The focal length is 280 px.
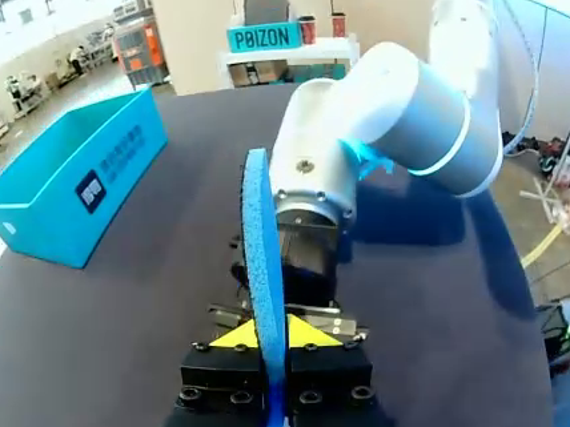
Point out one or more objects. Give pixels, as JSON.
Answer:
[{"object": "blue insole", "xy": [260, 229]}]

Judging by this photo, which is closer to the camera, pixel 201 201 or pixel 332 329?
pixel 332 329

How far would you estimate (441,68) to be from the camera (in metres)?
0.242

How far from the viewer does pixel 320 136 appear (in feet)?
0.889

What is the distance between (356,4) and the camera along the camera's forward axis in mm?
1411

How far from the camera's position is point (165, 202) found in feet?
1.457

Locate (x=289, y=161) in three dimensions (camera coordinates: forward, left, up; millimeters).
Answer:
(261, -4, 49)

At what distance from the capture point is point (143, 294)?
32.0cm

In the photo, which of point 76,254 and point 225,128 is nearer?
point 76,254

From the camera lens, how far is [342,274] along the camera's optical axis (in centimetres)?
31.8

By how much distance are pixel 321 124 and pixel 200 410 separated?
0.269 m

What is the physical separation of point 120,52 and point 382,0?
146.32 inches

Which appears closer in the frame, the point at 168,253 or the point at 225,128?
the point at 168,253

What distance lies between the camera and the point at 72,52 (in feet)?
15.872

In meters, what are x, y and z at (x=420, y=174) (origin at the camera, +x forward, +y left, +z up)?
(0.249, -0.131, 0.037)

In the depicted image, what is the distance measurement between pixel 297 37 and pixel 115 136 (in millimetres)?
1237

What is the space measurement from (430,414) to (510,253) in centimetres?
24.4

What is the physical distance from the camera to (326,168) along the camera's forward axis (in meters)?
0.252
